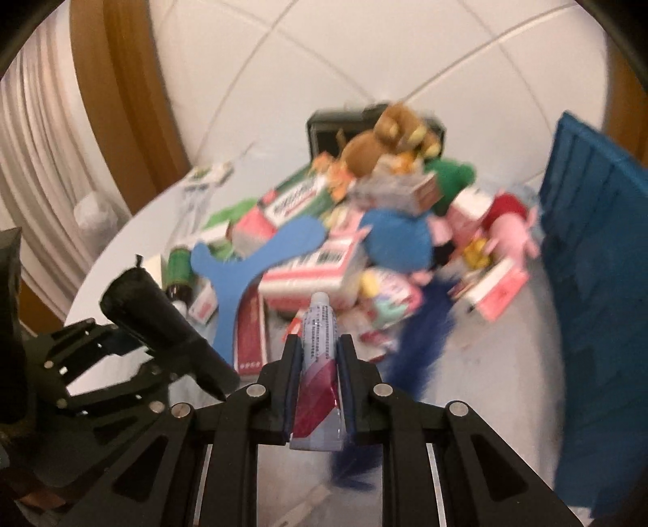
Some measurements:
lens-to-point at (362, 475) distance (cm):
20.3
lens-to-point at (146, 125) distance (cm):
60.6
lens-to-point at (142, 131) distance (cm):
62.0
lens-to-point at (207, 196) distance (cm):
61.7
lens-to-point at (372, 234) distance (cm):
30.6
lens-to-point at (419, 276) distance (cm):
30.5
